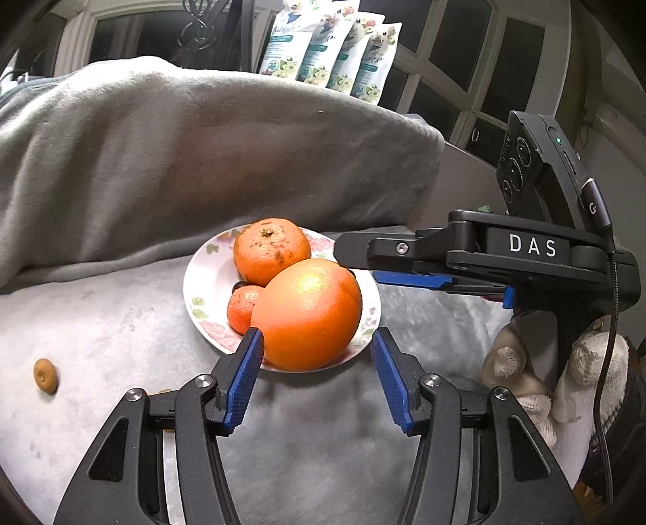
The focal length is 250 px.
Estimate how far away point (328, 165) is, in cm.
28.6
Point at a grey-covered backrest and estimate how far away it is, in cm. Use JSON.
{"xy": [126, 161], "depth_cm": 15.6}
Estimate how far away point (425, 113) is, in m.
1.256
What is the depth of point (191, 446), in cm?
4.6
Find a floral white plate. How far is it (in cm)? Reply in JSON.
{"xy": [212, 274], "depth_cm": 21.5}
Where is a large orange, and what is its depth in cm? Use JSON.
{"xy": [306, 314], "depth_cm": 13.0}
